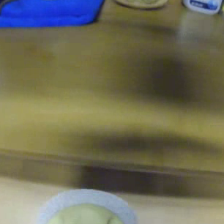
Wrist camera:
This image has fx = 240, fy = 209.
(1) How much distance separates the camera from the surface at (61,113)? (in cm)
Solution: Roughly 18.4 centimeters
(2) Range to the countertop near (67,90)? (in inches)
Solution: Roughly 7.9 inches
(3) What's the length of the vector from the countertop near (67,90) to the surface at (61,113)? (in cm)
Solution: Roughly 2.9 centimeters
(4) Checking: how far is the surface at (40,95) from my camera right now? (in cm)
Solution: Roughly 19.7 centimeters
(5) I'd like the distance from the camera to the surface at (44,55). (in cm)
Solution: Roughly 23.7 centimeters
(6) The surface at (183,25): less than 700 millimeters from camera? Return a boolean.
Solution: True
